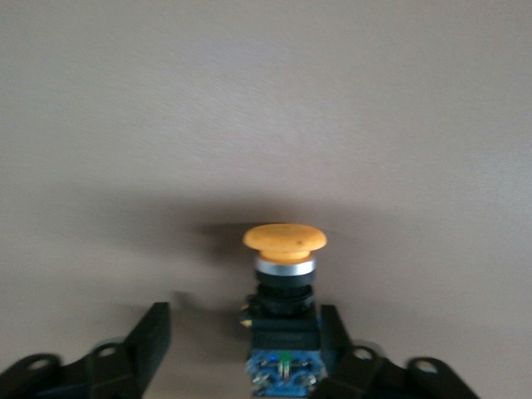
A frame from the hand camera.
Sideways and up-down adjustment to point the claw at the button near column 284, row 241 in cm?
Right by 2 cm; up by 4 cm
